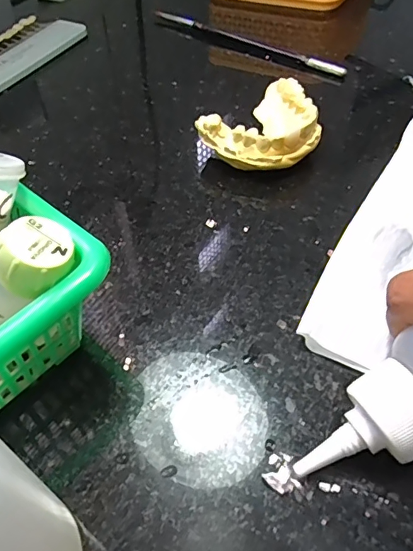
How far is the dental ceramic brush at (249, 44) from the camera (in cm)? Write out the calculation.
Edges: (156, 17), (345, 76)
Actual size across the view ≈ 15.9 cm
Size in pixels = sqrt((345 - 156)^2 + (76 - 17)^2) = 198 px
Focal length ≈ 460 px
Distance = focal length * actual size / size in pixels = 460 * 15.9 / 198 = 36.9 cm
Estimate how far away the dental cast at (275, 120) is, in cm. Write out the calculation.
Edges: (214, 155), (317, 107)
Actual size across the view ≈ 6.5 cm
Size in pixels = sqrt((317 - 214)^2 + (155 - 107)^2) = 114 px
Distance = focal length * actual size / size in pixels = 460 * 6.5 / 114 = 26.2 cm
